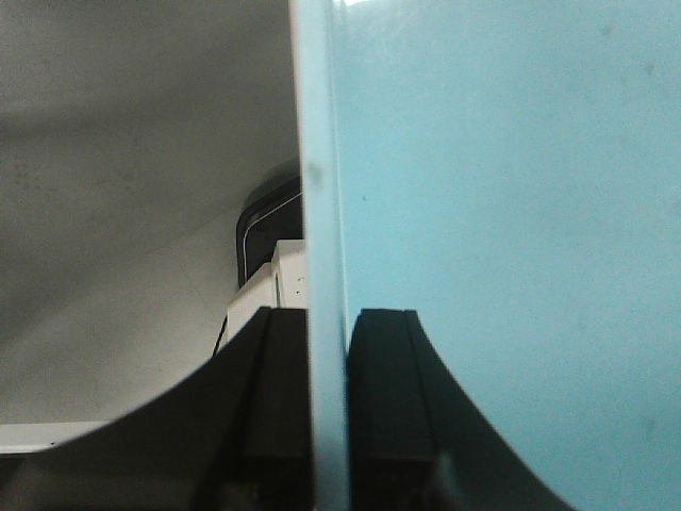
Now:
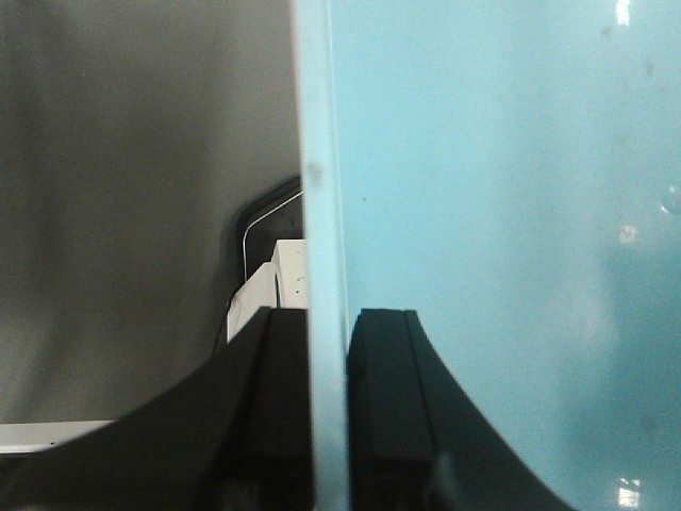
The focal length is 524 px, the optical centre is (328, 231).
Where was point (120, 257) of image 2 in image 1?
[121, 257]
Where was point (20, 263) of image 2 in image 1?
[22, 263]
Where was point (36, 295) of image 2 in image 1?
[38, 295]
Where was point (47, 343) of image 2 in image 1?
[48, 342]
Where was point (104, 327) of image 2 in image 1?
[105, 326]
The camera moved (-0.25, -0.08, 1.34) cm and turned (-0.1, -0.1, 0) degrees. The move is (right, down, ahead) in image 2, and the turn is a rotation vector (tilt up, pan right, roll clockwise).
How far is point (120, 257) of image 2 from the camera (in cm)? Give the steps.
In image 1: (121, 257)
Lens distortion: small
Without the rotation = (121, 257) rotated by (0.1, 0.1, 0) degrees = (122, 256)
Shift in x = 122 - 120 = 2 px, too small to triangulate
Estimated depth: about 99.8 cm
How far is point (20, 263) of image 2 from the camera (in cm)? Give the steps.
In image 1: (22, 263)
Lens distortion: small
Without the rotation = (22, 263) rotated by (0.1, 0.1, 0) degrees = (23, 262)
Shift in x = 23 - 20 = 3 px, too small to triangulate
Estimated depth: about 101.1 cm
